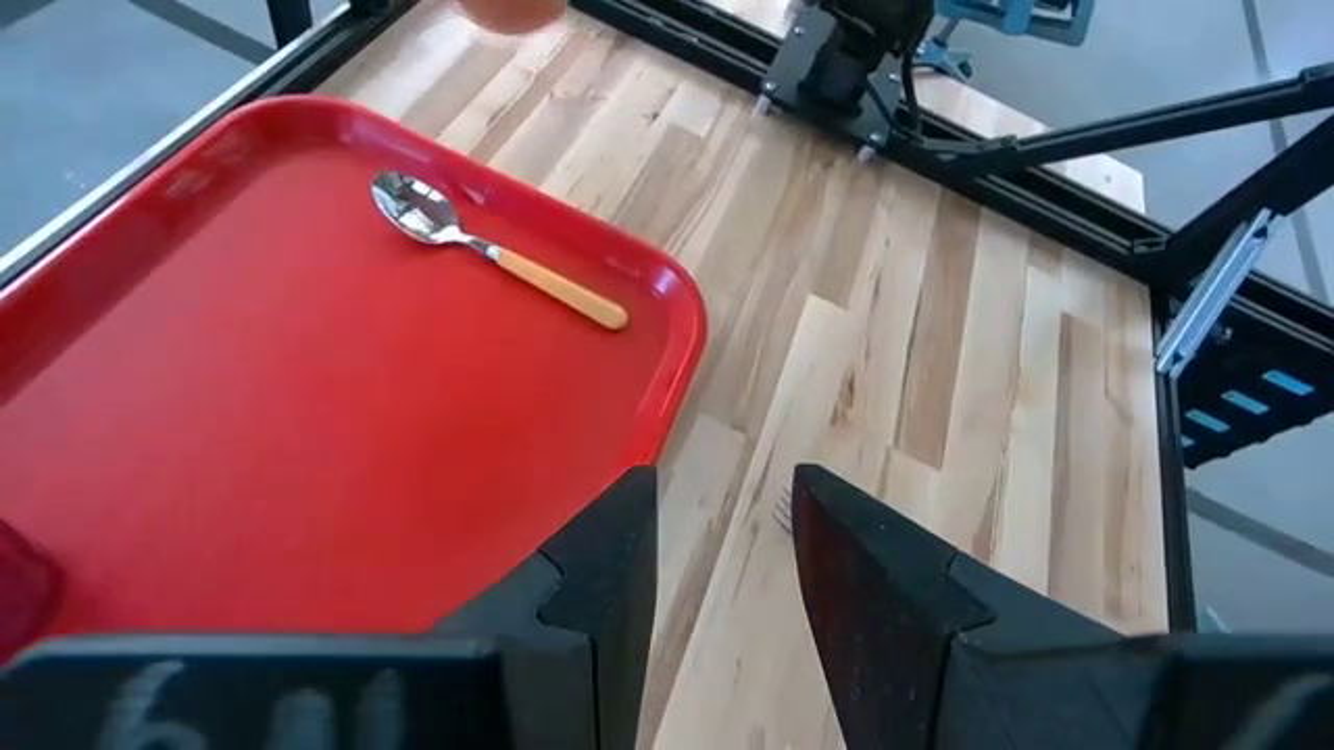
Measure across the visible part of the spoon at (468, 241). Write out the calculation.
Real span ~ 17.2 cm
Edges: (374, 182), (592, 320)
Apparent span = sqrt((592 - 374)**2 + (320 - 182)**2) = 258 px
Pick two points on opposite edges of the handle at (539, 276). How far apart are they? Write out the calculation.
Real span ~ 10.9 cm
Edges: (486, 248), (626, 323)
Apparent span = sqrt((626 - 486)**2 + (323 - 248)**2) = 159 px
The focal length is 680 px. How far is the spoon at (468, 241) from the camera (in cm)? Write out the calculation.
Depth = focal length * real span / apparent span = 680 * 17.2 / 258 = 45.3 cm
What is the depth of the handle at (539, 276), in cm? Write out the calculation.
Depth = focal length * real span / apparent span = 680 * 10.9 / 159 = 46.6 cm
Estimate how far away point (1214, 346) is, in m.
0.688
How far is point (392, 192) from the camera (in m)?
0.452
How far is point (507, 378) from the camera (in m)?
0.430
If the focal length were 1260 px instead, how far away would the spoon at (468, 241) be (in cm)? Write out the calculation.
Depth = focal length * real span / apparent span = 1260 * 17.2 / 258 = 84.0 cm
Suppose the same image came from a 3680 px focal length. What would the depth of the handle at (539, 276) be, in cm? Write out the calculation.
Depth = focal length * real span / apparent span = 3680 * 10.9 / 159 = 252.3 cm
